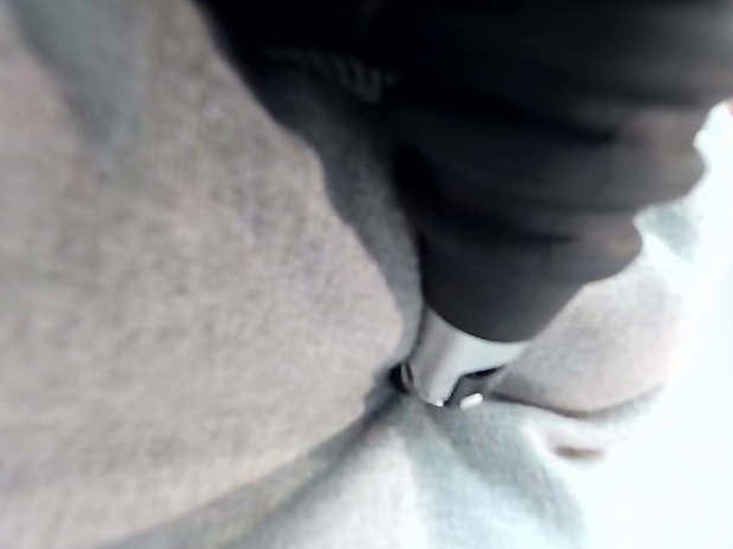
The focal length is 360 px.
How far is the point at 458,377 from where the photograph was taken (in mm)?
78

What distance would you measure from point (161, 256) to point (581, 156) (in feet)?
0.194

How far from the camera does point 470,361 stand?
2.88 inches

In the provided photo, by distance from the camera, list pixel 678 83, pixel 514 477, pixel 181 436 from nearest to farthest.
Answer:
pixel 678 83 → pixel 181 436 → pixel 514 477

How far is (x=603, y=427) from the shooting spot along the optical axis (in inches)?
3.39

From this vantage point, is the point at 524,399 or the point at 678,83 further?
the point at 524,399

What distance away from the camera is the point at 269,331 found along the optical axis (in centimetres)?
6.3

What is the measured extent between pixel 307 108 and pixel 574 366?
0.258 ft

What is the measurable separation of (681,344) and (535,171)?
0.064 meters

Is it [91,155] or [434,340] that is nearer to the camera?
[91,155]

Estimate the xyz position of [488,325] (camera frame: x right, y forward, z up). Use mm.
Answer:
(23, 66, -10)

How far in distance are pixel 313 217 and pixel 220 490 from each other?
5.4 centimetres

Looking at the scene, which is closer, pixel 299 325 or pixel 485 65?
pixel 485 65

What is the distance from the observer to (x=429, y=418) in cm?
8.6

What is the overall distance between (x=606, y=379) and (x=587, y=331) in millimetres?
16

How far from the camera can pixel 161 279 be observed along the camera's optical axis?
0.053 m

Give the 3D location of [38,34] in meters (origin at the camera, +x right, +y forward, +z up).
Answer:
(-0.036, 0.040, 0.026)

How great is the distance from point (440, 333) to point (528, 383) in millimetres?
32

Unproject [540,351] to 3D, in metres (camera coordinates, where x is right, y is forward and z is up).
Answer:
(0.040, 0.080, -0.018)

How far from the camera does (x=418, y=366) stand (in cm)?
8.0

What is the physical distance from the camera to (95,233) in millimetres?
48

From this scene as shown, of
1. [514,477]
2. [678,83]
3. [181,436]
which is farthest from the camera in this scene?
[514,477]

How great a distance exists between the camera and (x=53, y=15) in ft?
0.133
